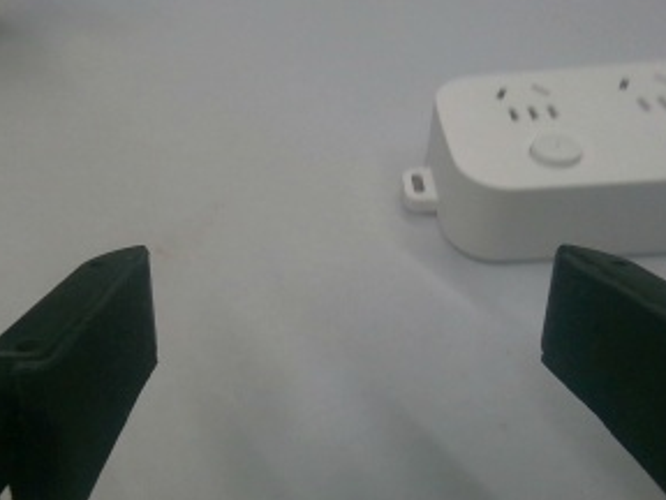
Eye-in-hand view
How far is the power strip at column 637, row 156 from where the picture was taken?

16.4 centimetres.

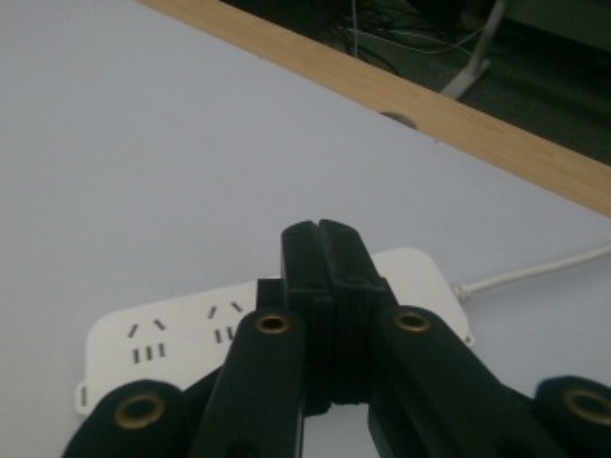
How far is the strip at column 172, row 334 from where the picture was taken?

21.1 centimetres.

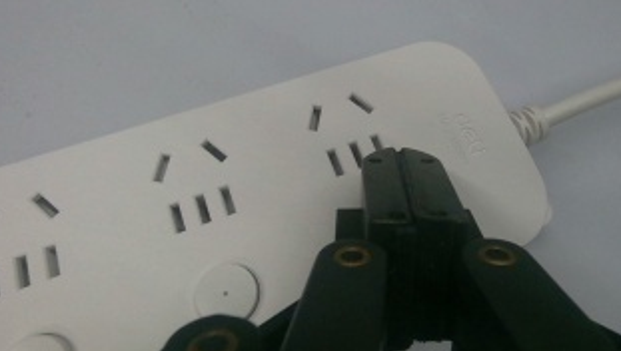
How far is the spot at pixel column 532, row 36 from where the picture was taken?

16.8 centimetres.

